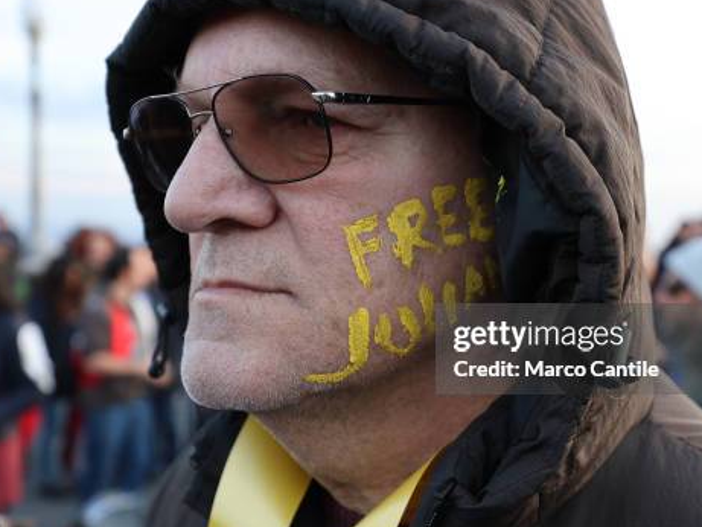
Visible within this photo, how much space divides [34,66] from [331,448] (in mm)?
14276

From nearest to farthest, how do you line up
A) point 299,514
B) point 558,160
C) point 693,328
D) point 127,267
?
point 558,160 → point 299,514 → point 693,328 → point 127,267

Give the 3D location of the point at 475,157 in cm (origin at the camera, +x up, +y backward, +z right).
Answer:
(18, -169, 21)

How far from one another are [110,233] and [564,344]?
757 cm

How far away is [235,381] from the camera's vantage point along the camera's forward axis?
1.59 meters

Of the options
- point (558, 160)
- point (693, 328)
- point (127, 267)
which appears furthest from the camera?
point (127, 267)

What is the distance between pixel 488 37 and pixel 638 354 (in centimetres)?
59

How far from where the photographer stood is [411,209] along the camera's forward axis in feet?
5.31

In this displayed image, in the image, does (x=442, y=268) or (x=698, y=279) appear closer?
(x=442, y=268)

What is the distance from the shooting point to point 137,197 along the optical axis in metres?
2.15

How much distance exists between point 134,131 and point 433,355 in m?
0.75

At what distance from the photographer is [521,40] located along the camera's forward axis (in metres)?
1.54

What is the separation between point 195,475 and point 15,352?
423cm

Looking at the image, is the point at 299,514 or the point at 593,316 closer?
the point at 593,316

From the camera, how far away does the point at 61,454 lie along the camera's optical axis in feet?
24.8

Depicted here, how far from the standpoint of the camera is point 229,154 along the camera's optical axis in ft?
5.43

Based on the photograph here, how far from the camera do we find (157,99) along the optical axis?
1.81m

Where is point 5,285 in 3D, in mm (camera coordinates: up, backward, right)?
(-137, -6158, -2149)

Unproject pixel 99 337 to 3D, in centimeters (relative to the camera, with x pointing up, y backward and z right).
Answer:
(-50, -672, -170)

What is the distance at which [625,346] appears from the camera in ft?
5.23

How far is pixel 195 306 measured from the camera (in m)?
1.69

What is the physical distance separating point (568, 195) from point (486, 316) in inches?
11.6

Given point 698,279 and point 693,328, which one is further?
point 698,279
